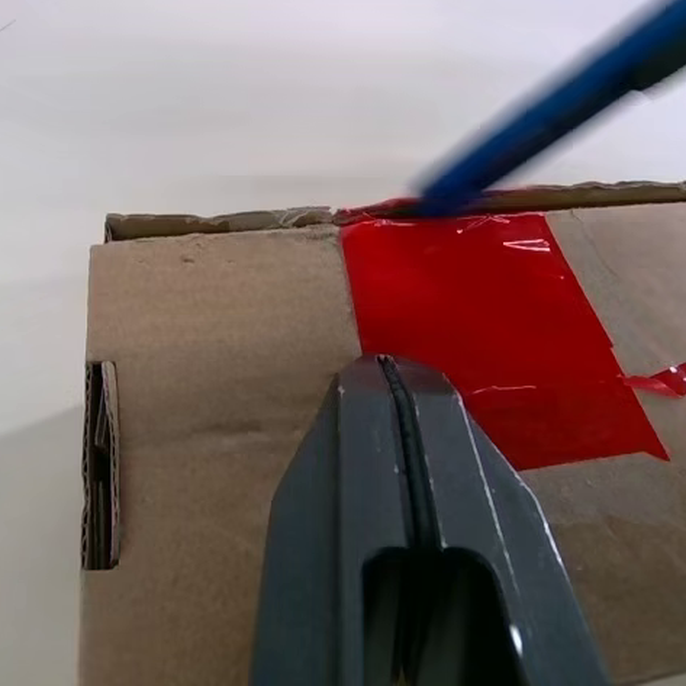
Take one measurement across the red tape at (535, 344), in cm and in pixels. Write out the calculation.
Actual size ~ 7.1 cm
Edges: (371, 220), (658, 438)
Apparent size = sqrt((658 - 371)**2 + (438 - 220)**2) = 360 px
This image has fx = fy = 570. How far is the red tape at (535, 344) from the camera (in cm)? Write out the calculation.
Distance from the camera = focal length * actual size / apparent size = 570 * 7.1 / 360 = 11.2 cm
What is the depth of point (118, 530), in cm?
8.5
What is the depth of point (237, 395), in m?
0.102
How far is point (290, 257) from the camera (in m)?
0.117
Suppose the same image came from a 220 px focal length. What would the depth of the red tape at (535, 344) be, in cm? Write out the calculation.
Distance from the camera = focal length * actual size / apparent size = 220 * 7.1 / 360 = 4.3 cm
